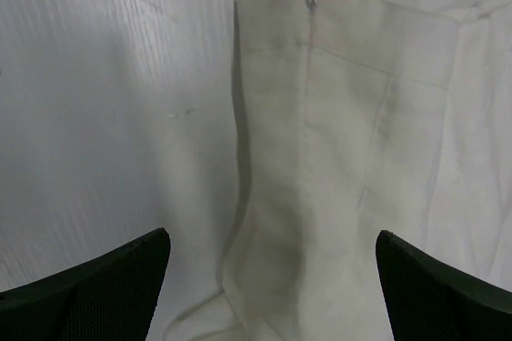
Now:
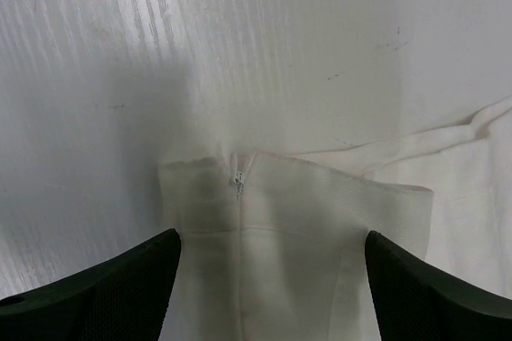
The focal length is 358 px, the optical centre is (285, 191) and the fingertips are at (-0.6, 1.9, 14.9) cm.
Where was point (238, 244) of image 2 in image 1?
[306, 59]
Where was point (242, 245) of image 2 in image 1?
[309, 60]
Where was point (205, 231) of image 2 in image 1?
[279, 45]
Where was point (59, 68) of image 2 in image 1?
out of view
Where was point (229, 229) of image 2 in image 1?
[300, 43]
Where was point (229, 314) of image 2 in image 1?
[295, 121]
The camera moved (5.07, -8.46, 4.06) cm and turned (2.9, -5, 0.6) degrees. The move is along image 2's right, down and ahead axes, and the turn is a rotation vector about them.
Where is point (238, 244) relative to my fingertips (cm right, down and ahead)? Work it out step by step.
Same point in image 1: (306, 59)
Lens distortion: small
Without the rotation = (306, 59) rotated by (-2.9, 5, -0.6) degrees = (336, 78)
Shift in y = 78 - 244 = -166 px
Pixels from centre = 78 - 191 = -113 px
Depth = (focal length × move down - pixels from centre × move ahead) / shift = (358 × (-8.46) - (-113) × 4.06) / (-166) = (-3028.68 - (-458.78)) / (-166) = -2569.9 / (-166) = 15.5 cm
Right of the camera = (x - centre x) × depth / focal length = (238 - 285) × 15.5 / 358 = -2.0 cm
Down from the camera = (y - centre y) × depth / focal length = (244 - 191) × 15.5 / 358 = 2.3 cm
From the fingertips = (right, down, depth) - fingertips = (-2.0, 2.3, 15.5) - (-0.6, 1.9, 14.9) = (-1.4, 0.4, 0.6) cm
Between the fingers? yes
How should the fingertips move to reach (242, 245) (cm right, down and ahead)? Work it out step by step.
Same point in image 1: (309, 60)
Lens distortion: small
Without the rotation = (309, 60) rotated by (-2.9, 5, -0.6) degrees = (339, 79)
Shift in y = 79 - 245 = -166 px
Pixels from centre = 79 - 191 = -112 px
Depth = (focal length × move down - pixels from centre × move ahead) / shift = (358 × (-8.46) - (-112) × 4.06) / (-166) = (-3028.68 - (-454.72)) / (-166) = -2573.96 / (-166) = 15.5 cm
Right of the camera = (x - centre x) × depth / focal length = (242 - 285) × 15.5 / 358 = -1.9 cm
Down from the camera = (y - centre y) × depth / focal length = (245 - 191) × 15.5 / 358 = 2.3 cm
From the fingertips = (right, down, depth) - fingertips = (-1.9, 2.3, 15.5) - (-0.6, 1.9, 14.9) = (-1.3, 0.4, 0.6) cm
Between the fingers? yes
